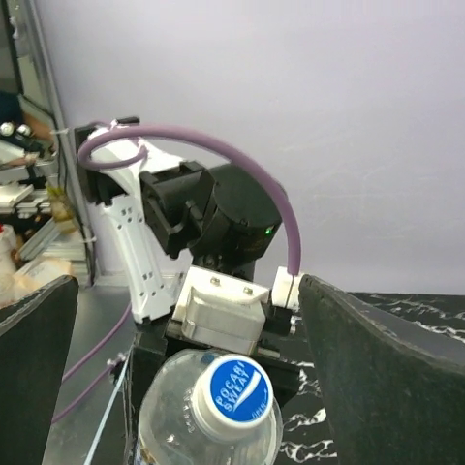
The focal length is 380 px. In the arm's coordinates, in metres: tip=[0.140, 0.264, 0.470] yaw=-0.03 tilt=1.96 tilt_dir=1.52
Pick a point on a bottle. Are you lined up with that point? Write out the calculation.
Bottle: pixel (208, 412)
Where the gripper would land if lowered straight down: (197, 390)
Error right in the image ≈ 0.005 m
Error up in the image ≈ -0.025 m
Image right, in the arm's axes = (cos(yaw), sin(yaw)) = (cos(-0.03), sin(-0.03)) = (1.000, -0.030)
Image up, in the arm's axes = (-sin(yaw), cos(yaw)) = (0.030, 1.000)
Move = error right × image right + error up × image up = 0.005 × (1.000, -0.030) + (-0.025) × (0.030, 1.000) = (0.004, -0.025) m
Target = tip + move = (0.140, 0.264) + (0.004, -0.025) = (0.144, 0.239) m
Distance to move = √(0.004² + (-0.025)²) = 0.025 m
Lined up (within 0.02 m)? 0.025 ≥ 0.02, so no
